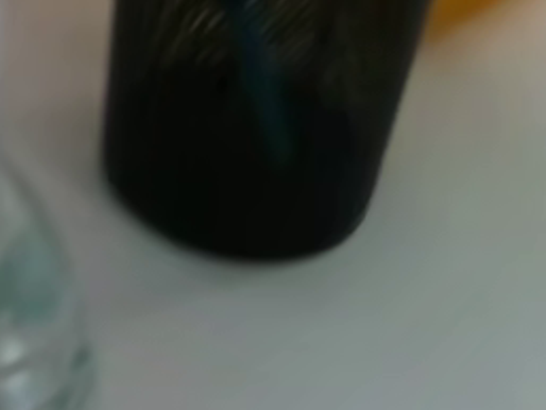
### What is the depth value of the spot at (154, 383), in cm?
31.8cm.

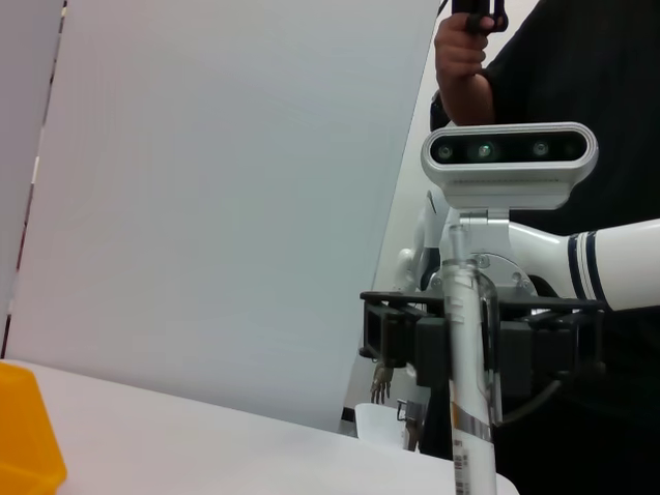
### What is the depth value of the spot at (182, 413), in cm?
68.2cm.

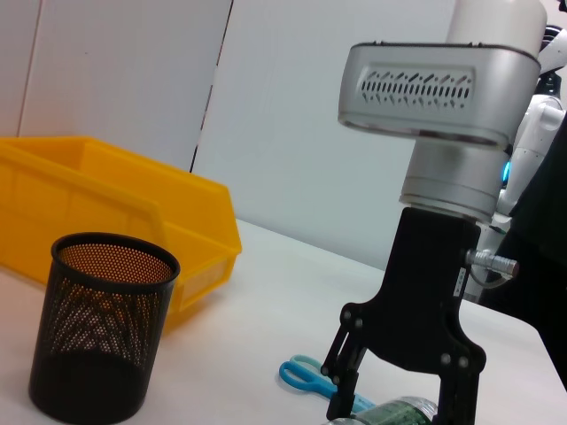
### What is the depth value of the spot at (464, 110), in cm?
27.1cm.

